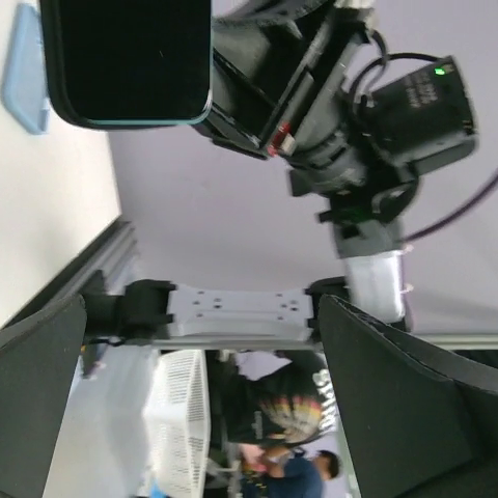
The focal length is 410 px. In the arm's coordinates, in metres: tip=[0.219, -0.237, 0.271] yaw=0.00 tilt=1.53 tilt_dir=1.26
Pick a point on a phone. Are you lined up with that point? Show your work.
Phone: at (126, 57)
Going straight down, the gripper lands: left of the picture
Offset right in the picture ≈ -0.024 m (measured parallel to the ground, though from here the point appears right of the landing spot)
Offset up in the picture ≈ 0.097 m
Picture right, in the arm's axes = (cos(yaw), sin(yaw)) = (cos(0.00), sin(0.00)) = (1.000, 0.000)
Picture up, in the arm's axes = (-sin(yaw), cos(yaw)) = (0.000, 1.000)
Move = offset right * picture right + offset up * picture up = -0.024 * (1.000, 0.000) + 0.097 * (0.000, 1.000) = (-0.024, 0.097) m
Target = tip + move = (0.219, -0.237) + (-0.024, 0.097) = (0.195, -0.140) m
Length of the move = sqrt((-0.024)^2 + 0.097^2) = 0.100 m
Lined up (within 0.02 m)? 0.100 >= 0.02, so no
